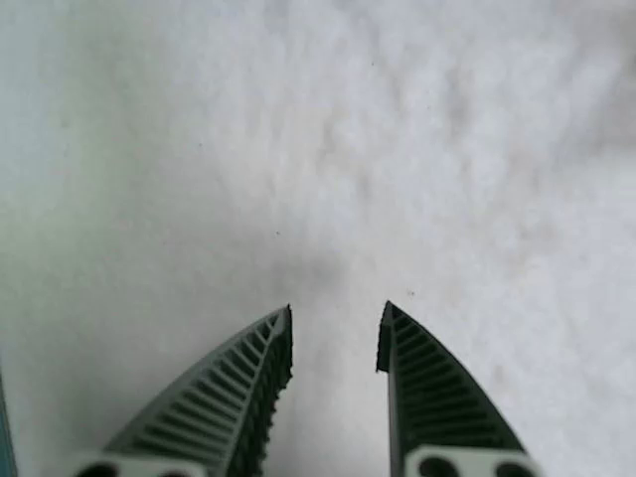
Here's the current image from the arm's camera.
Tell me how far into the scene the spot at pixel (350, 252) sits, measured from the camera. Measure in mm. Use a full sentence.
In camera coordinates, the spot at pixel (350, 252) has a depth of 150 millimeters.

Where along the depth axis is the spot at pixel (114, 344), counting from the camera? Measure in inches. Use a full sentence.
The camera is separated from the spot at pixel (114, 344) by 6.7 inches.

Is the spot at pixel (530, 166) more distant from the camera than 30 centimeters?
no

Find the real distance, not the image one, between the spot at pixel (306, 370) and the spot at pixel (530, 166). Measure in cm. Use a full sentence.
The real-world distance between the spot at pixel (306, 370) and the spot at pixel (530, 166) is approximately 9.8 centimeters.

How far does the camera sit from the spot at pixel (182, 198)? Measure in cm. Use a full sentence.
The camera sees the spot at pixel (182, 198) at a depth of 16.1 centimeters.

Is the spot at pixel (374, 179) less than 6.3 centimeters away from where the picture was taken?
no

